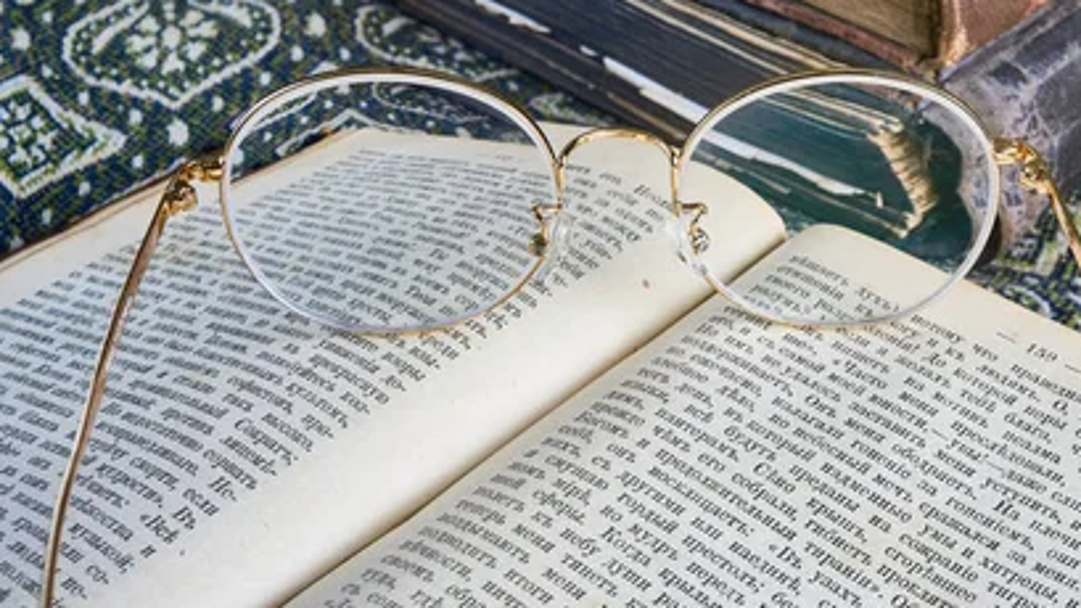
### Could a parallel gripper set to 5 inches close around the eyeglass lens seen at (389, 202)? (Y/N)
Y

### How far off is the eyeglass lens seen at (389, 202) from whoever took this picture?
Roughly 13.8 inches.

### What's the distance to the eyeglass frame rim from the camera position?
13.5 inches from the camera.

